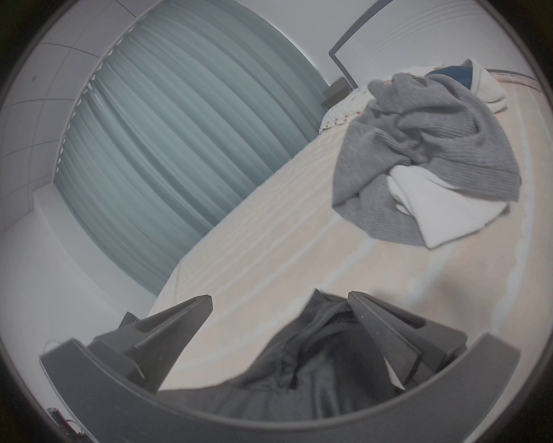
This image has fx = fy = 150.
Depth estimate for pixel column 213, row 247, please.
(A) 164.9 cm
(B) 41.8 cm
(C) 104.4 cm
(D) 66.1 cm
(D)
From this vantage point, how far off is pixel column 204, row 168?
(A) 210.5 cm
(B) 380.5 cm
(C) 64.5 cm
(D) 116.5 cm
(D)
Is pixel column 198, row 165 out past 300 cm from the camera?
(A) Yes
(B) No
(B)
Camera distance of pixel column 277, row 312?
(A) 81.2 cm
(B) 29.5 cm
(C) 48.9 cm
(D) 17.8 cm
(D)
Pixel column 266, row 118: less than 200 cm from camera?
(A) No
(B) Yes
(B)
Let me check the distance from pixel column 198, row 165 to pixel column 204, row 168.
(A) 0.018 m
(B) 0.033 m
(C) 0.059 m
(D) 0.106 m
(C)
